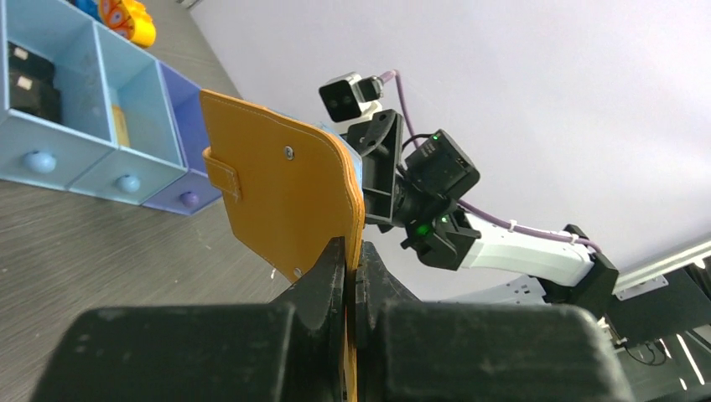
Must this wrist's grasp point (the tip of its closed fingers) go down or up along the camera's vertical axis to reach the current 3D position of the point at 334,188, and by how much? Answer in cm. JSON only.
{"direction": "up", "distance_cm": 2.3}

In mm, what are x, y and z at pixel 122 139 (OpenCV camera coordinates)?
(-266, -71, 410)

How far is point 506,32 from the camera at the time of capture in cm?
72.4

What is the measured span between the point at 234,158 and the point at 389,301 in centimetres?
12.8

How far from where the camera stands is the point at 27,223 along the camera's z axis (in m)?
0.288

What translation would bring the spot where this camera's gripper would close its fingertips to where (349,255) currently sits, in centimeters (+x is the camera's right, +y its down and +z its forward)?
(0.1, -0.1, -3.2)

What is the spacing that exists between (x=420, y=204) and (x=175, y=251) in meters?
0.282

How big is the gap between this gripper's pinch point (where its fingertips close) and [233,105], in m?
0.082

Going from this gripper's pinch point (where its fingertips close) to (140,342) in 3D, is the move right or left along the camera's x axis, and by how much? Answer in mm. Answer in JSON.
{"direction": "left", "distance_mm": 16}

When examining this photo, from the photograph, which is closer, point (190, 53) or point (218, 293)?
point (218, 293)

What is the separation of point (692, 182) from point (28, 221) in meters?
1.060

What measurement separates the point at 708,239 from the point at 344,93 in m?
0.865

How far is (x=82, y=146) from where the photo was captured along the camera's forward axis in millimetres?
291

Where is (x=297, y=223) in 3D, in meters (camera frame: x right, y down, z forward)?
(-0.026, 0.010, 0.163)

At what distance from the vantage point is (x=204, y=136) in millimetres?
475

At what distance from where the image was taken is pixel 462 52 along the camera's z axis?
743mm

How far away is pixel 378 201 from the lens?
0.300 meters

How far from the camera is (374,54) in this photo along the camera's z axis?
0.765 meters

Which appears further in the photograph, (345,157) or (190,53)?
(190,53)

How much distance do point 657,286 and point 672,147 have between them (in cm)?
35.7

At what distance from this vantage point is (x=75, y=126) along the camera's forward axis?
1.107ft

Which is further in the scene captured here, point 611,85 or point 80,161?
point 611,85

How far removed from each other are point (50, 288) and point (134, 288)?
0.070m

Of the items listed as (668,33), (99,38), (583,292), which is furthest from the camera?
(668,33)

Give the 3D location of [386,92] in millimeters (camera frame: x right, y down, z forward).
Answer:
(67, -235, 779)

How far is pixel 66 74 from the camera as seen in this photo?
364 mm

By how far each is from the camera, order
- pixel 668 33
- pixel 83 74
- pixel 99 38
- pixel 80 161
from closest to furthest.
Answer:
pixel 80 161 < pixel 83 74 < pixel 99 38 < pixel 668 33
